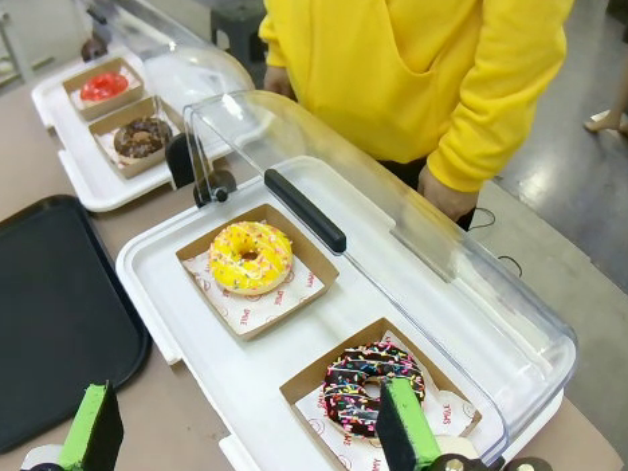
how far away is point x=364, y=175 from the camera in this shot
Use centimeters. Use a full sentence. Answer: The depth of point x=364, y=175 is 41.3 centimeters.
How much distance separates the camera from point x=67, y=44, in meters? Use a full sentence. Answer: From the lens, point x=67, y=44 is about 2.694 meters away.
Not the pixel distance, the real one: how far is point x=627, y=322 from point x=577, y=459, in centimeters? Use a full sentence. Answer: The distance of point x=627, y=322 from point x=577, y=459 is about 131.7 centimeters.
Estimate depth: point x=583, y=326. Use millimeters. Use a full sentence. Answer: Point x=583, y=326 has a depth from the camera of 1432 millimeters.
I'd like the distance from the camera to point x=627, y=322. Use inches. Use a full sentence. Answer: Point x=627, y=322 sits 56.1 inches from the camera.
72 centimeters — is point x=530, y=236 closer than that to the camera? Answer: No.
